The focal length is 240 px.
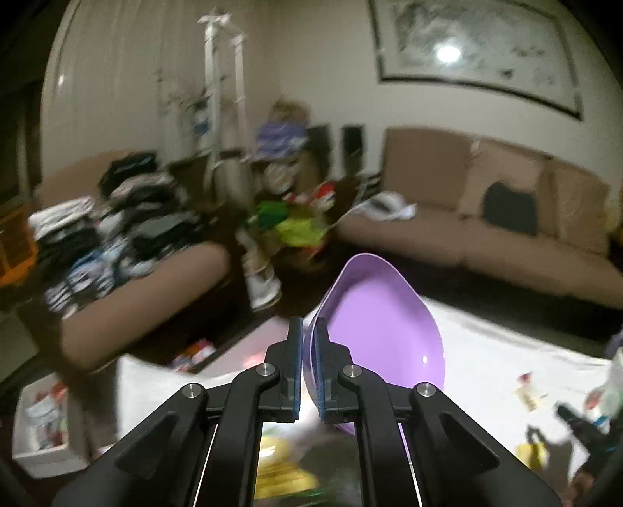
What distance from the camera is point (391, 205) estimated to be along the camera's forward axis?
1087 millimetres

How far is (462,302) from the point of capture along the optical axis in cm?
91.1

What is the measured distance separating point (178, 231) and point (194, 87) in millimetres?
1008

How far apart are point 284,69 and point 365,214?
1.695 meters

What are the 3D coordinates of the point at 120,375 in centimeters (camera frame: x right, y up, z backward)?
(-22.7, -14.2, -20.0)

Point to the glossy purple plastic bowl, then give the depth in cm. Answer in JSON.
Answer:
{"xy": [384, 332], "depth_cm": 17.6}

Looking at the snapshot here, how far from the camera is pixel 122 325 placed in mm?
538

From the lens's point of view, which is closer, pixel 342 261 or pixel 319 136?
pixel 342 261

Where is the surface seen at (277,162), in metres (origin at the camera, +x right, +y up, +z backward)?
(-0.215, 0.710, -1.671)

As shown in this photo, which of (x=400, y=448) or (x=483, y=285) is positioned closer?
(x=400, y=448)

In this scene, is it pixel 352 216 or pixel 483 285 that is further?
pixel 352 216

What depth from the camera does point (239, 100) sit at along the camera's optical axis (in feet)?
3.343

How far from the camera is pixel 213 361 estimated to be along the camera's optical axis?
309 mm

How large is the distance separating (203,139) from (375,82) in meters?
1.321

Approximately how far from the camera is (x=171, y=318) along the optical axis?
70.8 centimetres

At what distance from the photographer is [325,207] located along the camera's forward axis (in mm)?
1295

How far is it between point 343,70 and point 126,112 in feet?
5.258

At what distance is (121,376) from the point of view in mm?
199
